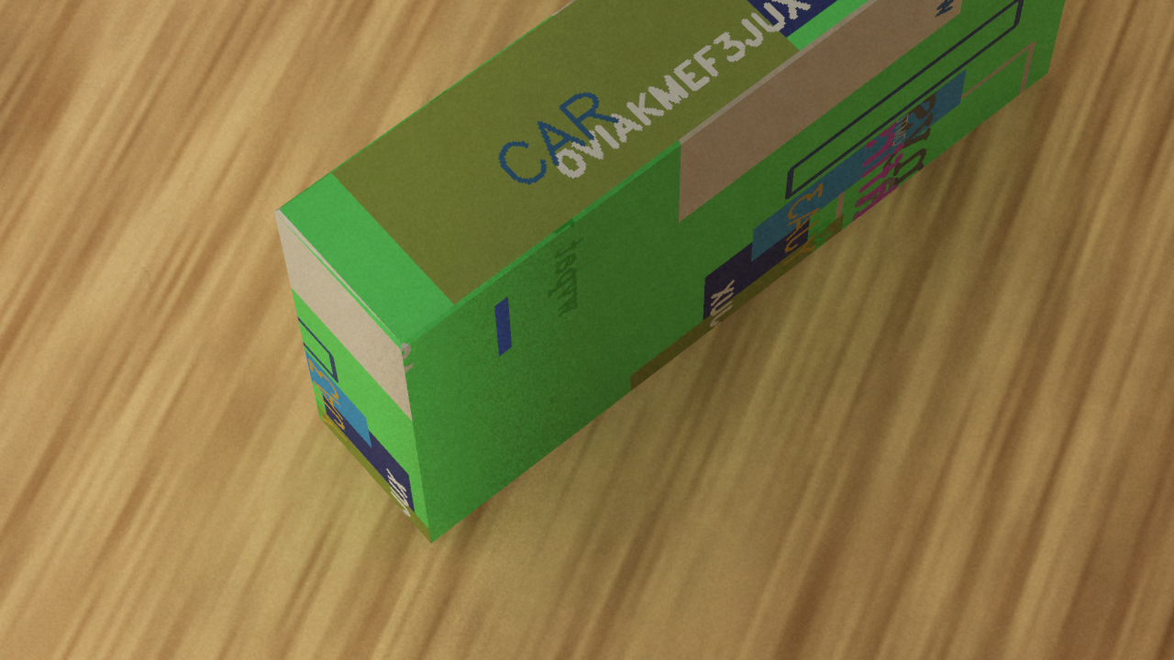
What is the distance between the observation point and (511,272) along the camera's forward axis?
22.36 inches

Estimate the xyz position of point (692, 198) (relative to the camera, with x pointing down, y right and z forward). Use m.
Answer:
(-0.028, 0.022, 0.603)

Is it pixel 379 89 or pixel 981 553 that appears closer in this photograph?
pixel 981 553

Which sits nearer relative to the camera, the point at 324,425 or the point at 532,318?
the point at 532,318

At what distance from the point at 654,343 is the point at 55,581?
14.4 centimetres

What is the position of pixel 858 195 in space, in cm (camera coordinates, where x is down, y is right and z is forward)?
(-3.1, 6.3, 66.9)

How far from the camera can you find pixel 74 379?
66.4 centimetres

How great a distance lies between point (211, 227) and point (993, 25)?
0.19 m

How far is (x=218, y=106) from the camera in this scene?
2.289 feet

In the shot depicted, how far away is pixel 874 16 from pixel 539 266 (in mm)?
91

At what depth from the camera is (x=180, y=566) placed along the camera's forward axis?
64.2 centimetres

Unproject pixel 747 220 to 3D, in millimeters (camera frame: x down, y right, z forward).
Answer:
(-24, 35, 633)

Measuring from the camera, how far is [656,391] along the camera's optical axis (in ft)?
2.17

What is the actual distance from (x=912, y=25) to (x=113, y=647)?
0.22 metres

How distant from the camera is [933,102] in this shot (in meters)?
0.66

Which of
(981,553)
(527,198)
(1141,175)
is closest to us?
(527,198)

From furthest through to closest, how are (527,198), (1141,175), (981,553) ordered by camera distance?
(1141,175)
(981,553)
(527,198)

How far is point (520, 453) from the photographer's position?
2.102 feet

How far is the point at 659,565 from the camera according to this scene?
641mm

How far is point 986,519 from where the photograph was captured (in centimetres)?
64.5

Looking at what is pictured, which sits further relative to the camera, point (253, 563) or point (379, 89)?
point (379, 89)

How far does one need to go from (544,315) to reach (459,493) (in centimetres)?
5.8

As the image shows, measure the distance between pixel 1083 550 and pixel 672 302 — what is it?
10.7 cm
